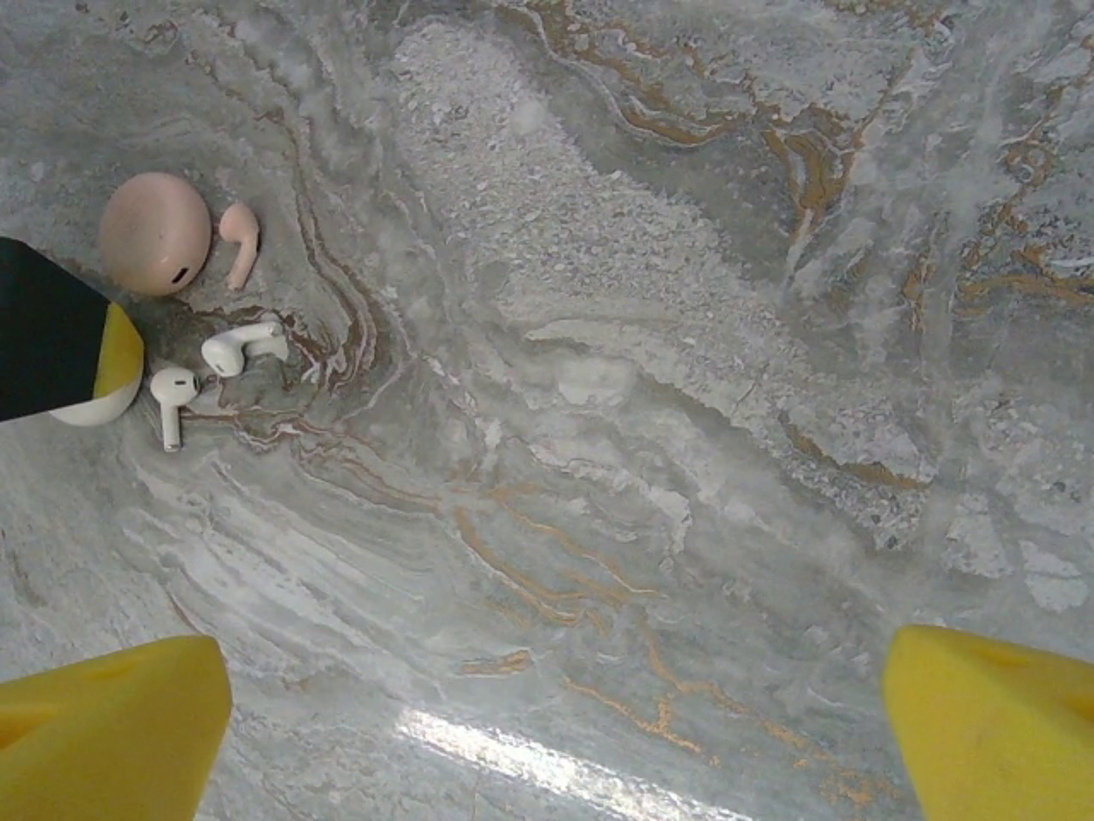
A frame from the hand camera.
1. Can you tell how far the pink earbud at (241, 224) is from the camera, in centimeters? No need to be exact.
Approximately 25 cm.
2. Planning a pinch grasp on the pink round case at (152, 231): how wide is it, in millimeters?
Approximately 47 mm.
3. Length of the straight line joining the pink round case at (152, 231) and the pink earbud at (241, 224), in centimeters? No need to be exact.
Approximately 4 cm.
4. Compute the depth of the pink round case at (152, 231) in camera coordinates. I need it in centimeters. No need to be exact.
Approximately 26 cm.
